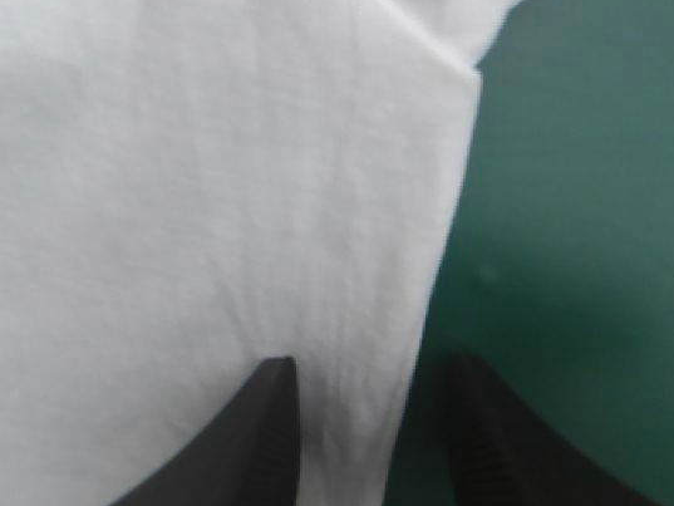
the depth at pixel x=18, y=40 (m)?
about 0.104 meters

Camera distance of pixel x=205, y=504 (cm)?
about 7.4 centimeters

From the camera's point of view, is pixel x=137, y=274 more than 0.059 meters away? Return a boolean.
true

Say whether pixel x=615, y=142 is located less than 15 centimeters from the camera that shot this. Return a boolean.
true

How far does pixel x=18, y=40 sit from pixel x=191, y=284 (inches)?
about 1.9 inches

